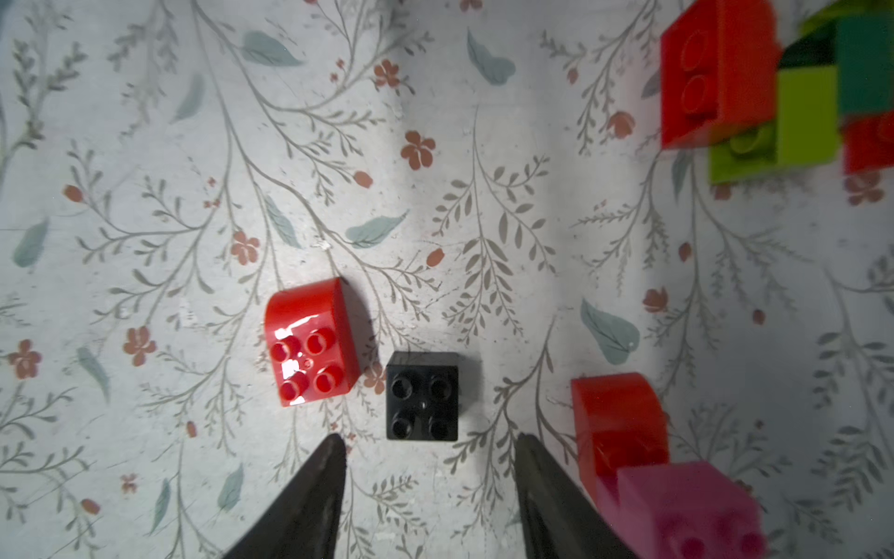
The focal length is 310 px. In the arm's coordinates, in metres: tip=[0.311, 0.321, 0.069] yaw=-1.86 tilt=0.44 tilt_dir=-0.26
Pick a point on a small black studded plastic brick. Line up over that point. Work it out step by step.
Small black studded plastic brick: at (422, 395)
Going straight down, the gripper lands at: (436, 399)
Offset right in the picture ≈ -0.006 m
Offset up in the picture ≈ 0.000 m
Picture right, in the arm's axes = (cos(yaw), sin(yaw)) = (cos(-1.86), sin(-1.86)) = (-0.285, -0.958)
Picture up, in the arm's axes = (-sin(yaw), cos(yaw)) = (0.958, -0.285)
Move = offset right × picture right + offset up × picture up = -0.006 × (-0.285, -0.958) + 0.000 × (0.958, -0.285) = (0.002, 0.006) m
Target = tip + move = (0.311, 0.321) + (0.002, 0.006) = (0.313, 0.327) m
Length of the move = √(0.002² + 0.006²) = 0.006 m
Lined up to begin with (within 0.02 m)? 0.006 < 0.02, so yes
